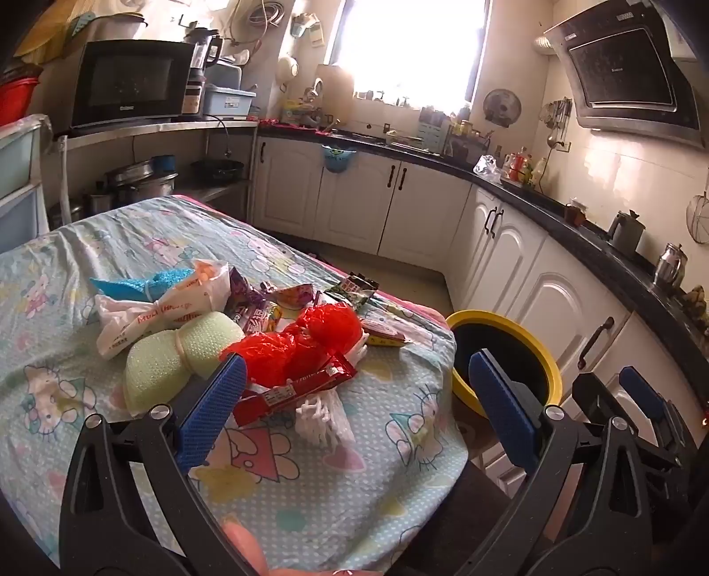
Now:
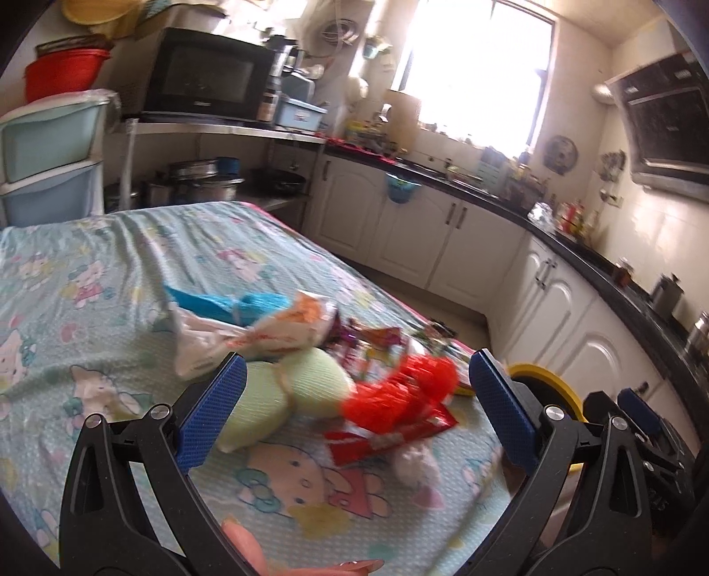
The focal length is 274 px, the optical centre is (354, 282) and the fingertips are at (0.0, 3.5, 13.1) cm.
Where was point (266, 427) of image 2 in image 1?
[168, 390]
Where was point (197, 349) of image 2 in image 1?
[112, 328]
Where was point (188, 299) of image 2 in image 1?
[110, 288]
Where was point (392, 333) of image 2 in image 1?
[304, 291]
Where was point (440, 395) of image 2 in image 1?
[336, 342]
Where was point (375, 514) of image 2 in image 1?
[282, 476]
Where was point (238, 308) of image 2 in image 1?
[148, 286]
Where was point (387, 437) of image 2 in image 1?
[279, 391]
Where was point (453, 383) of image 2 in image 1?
[353, 329]
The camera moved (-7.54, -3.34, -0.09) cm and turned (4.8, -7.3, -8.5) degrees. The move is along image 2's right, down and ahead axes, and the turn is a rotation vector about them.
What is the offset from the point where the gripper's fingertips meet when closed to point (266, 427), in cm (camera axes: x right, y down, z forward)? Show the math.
In image 1: (168, 390)
Lens distortion: too large to triangulate
Estimated depth: about 18.6 cm
Right of the camera: about -6.9 cm
Down from the camera: about 11.5 cm
Offset = (right, down, depth) - fingertips = (-6.9, 11.5, 18.6) - (0.0, 3.5, 13.1) = (-6.9, 8.0, 5.5) cm
Would the fingertips close on that exact spot? no
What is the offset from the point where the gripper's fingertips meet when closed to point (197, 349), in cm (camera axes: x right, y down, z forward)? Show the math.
In image 1: (112, 328)
Lens distortion: too large to triangulate
Estimated depth: about 21.6 cm
Right of the camera: about -14.4 cm
Down from the camera: about 6.2 cm
Offset = (right, down, depth) - fingertips = (-14.4, 6.2, 21.6) - (0.0, 3.5, 13.1) = (-14.4, 2.7, 8.5) cm
Would the fingertips close on that exact spot? no
